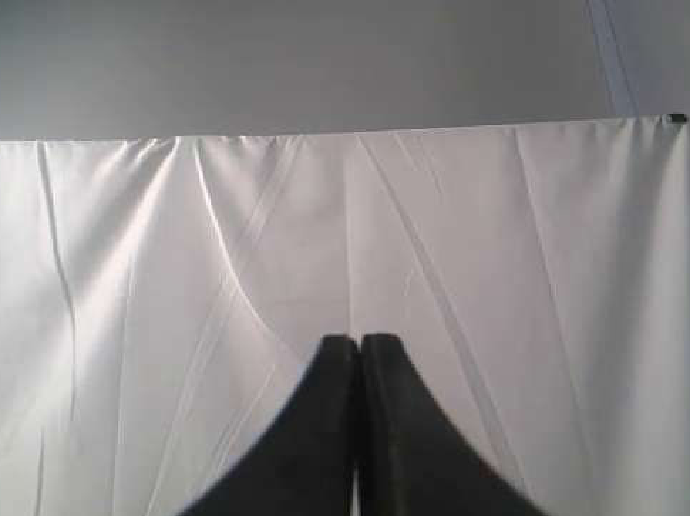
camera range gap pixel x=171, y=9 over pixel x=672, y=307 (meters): 0.390
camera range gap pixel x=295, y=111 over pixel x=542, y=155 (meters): 0.160
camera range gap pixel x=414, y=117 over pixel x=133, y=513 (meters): 0.243
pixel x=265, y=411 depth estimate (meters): 0.915
